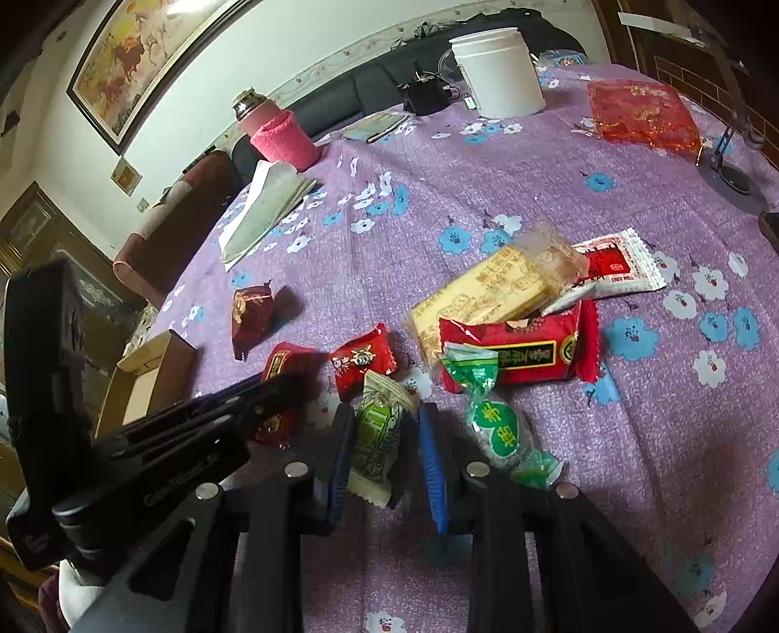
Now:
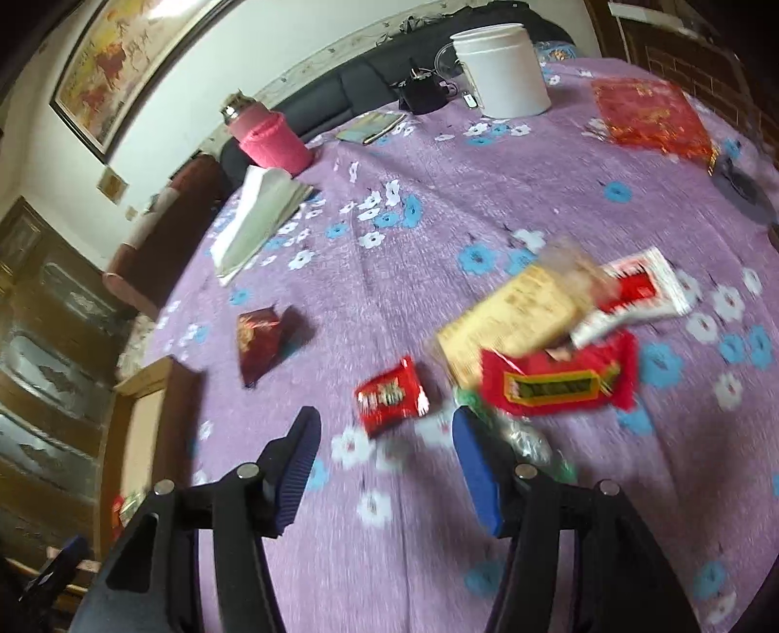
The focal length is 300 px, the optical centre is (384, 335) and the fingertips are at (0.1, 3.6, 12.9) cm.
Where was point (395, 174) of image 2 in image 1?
[388, 166]
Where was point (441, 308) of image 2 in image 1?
[418, 284]
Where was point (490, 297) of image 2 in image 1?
[463, 275]
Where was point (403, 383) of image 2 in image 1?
[375, 348]
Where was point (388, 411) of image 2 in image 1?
[358, 371]
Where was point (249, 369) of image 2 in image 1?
[240, 343]
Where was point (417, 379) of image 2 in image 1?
[387, 344]
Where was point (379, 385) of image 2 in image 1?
[353, 350]
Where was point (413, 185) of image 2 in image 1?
[403, 176]
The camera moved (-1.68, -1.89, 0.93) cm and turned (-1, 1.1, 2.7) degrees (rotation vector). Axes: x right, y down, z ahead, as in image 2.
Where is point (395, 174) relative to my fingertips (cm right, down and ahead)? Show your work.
Match in image 1: (388, 166)
Lens distortion: significant, but it mostly cancels in the depth
Without the rotation = (388, 166) rotated by (1, -1.1, -2.7) degrees = (374, 159)
Shift in x = 374 − 395 = -21 px
Pixels from centre = 374 − 384 = -10 px
Depth = (focal length × move right − pixels from centre × move ahead) / shift = (300 × (-1.68) − (-10) × 0.93) / (-21) = (-504 − (-9.3)) / (-21) = -494.7 / (-21) = 23.6 cm
Right of the camera ≈ 1.0 cm
Down from the camera ≈ -14.1 cm
From the fingertips = (right, down, depth) − fingertips = (1.0, -14.1, 23.6) − (0.1, 3.6, 12.9) = (0.9, -17.7, 10.7) cm
Between the fingers? no
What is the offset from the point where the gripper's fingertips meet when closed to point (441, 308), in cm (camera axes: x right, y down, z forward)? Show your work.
Match in image 1: (418, 284)
Lens distortion: small
Without the rotation = (418, 284) rotated by (1, -1.1, -2.7) degrees = (410, 277)
Shift in x = 410 − 441 = -31 px
Pixels from centre = 410 − 384 = 26 px
Depth = (focal length × move right − pixels from centre × move ahead) / shift = (300 × (-1.68) − 26 × 0.93) / (-31) = (-504 − 24.18) / (-31) = -528.18 / (-31) = 17.0 cm
Right of the camera = (x − centre x) × depth / focal length = (441 − 384) × 17.0 / 300 = 3.2 cm
Down from the camera = (y − centre y) × depth / focal length = (308 − 335) × 17.0 / 300 = -1.5 cm
From the fingertips = (right, down, depth) − fingertips = (3.2, -1.5, 17.0) − (0.1, 3.6, 12.9) = (3.1, -5.1, 4.1) cm
Between the fingers? no
